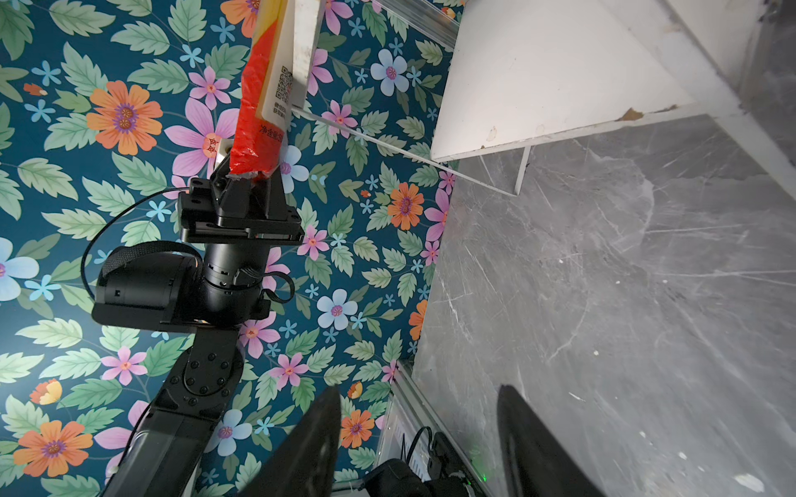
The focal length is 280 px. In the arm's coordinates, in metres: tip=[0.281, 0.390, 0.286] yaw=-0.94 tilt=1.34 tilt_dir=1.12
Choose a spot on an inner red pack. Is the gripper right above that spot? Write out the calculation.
Inner red pack: at (263, 118)
Going straight down, the gripper lands at: (746, 409)
Offset right in the image: about -0.069 m
Offset up in the image: about 0.175 m
Image right, in the arm's axes = (cos(yaw), sin(yaw)) = (cos(-0.94), sin(-0.94)) = (0.590, -0.808)
Image up, in the arm's axes = (-sin(yaw), cos(yaw)) = (0.808, 0.590)
Move = offset right * image right + offset up * image up = -0.069 * (0.590, -0.808) + 0.175 * (0.808, 0.590) = (0.101, 0.159) m
Goal = tip + move = (0.281, 0.390) + (0.101, 0.159) = (0.382, 0.549) m
Length of the move = sqrt(0.101^2 + 0.159^2) = 0.188 m
Lined up (within 0.02 m)? 0.188 >= 0.02, so no
